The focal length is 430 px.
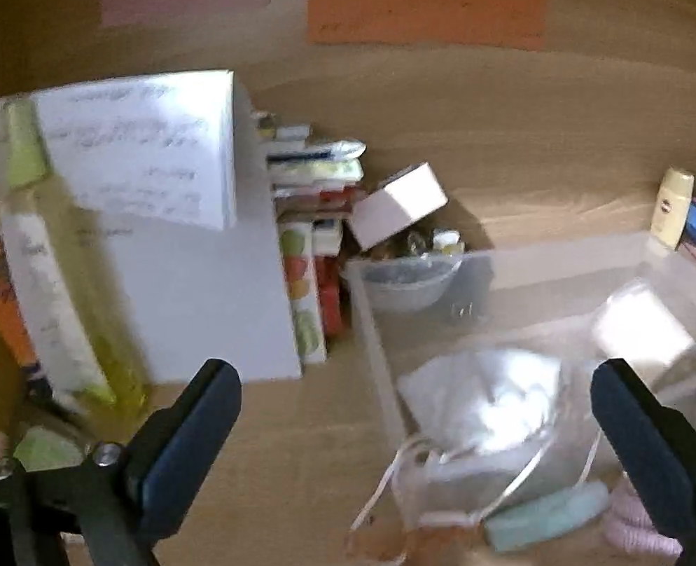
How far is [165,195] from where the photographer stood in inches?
7.45

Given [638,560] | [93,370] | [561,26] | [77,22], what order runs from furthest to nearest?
[561,26] → [77,22] → [93,370] → [638,560]

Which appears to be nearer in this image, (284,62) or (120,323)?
(120,323)

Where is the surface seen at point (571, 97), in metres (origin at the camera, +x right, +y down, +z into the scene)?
(0.208, -0.174, 0.339)

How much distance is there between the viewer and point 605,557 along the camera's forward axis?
6.50 inches

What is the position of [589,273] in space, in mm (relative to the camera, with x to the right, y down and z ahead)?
(195, -5, 310)

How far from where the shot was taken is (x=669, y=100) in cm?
33.8

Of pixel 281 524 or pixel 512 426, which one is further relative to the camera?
pixel 281 524

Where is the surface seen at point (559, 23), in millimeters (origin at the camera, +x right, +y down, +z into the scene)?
(182, -231, 299)

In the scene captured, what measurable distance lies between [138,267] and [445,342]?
0.752 feet

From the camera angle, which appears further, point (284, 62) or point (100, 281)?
point (284, 62)

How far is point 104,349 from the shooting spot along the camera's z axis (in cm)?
25.0

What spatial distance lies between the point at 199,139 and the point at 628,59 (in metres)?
0.401

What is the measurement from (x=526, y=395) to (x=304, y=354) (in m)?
0.171

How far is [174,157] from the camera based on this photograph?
0.582 feet

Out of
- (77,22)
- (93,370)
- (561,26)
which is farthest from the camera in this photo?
(561,26)

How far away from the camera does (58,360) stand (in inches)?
9.81

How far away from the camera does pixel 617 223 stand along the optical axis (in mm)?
418

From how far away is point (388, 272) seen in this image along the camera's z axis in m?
0.293

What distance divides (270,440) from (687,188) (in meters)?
0.455

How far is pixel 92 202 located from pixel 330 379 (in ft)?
0.646

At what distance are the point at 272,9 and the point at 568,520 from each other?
0.397 m

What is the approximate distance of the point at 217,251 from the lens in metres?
0.251
